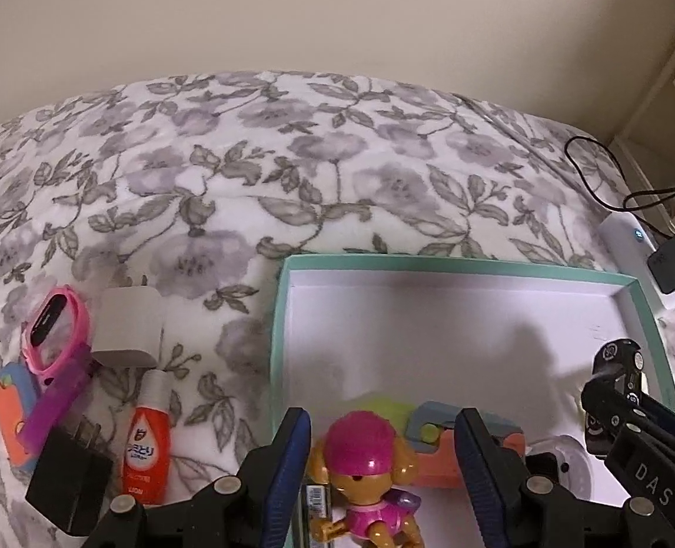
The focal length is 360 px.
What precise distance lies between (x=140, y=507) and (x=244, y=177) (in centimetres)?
25.8

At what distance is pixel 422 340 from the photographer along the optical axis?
0.217 m

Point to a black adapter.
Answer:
[68, 478]

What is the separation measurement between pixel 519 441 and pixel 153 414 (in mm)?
200

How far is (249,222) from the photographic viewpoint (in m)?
0.258

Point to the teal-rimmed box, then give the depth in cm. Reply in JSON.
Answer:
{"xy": [280, 332], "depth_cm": 19.2}

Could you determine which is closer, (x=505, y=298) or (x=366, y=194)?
(x=505, y=298)

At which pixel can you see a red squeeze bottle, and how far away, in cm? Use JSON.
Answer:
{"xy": [145, 443], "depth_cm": 15.3}

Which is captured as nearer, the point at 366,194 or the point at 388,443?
the point at 388,443

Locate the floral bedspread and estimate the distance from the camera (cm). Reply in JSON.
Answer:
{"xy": [203, 168], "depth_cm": 28.7}

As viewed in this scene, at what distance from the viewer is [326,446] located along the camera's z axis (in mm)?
141

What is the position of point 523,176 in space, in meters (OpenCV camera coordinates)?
(0.188, -0.108, 0.331)

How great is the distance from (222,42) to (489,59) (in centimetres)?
33.9

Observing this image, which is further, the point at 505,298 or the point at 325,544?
the point at 505,298

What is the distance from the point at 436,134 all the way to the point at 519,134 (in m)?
0.126

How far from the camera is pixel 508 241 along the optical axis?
0.903ft

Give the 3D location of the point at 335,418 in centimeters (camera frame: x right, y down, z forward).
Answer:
(-0.2, 7.9, 18.7)

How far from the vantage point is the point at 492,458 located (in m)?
0.075

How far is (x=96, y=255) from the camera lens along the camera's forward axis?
0.236 m

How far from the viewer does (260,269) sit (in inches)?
9.40

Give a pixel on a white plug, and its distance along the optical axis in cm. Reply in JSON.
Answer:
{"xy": [127, 332], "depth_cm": 18.1}

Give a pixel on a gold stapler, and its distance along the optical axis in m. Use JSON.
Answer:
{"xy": [316, 544], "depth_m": 0.133}

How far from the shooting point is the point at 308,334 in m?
0.214
